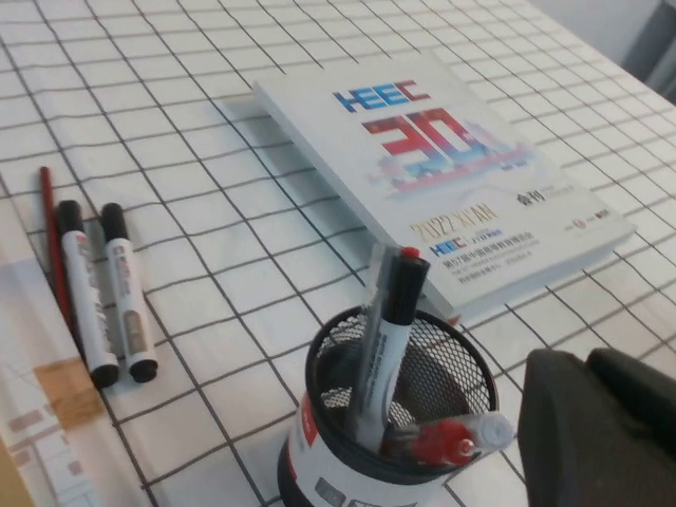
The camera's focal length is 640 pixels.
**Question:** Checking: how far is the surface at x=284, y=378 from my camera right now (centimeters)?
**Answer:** 39.0 cm

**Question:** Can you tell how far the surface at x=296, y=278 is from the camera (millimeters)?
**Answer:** 451 mm

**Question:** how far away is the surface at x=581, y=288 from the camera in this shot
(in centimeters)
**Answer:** 51.5 cm

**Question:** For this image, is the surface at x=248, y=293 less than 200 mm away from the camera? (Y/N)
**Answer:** N

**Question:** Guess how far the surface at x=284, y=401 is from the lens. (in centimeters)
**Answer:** 37.9 cm

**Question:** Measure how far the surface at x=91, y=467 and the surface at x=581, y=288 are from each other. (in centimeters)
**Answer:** 38.2 cm

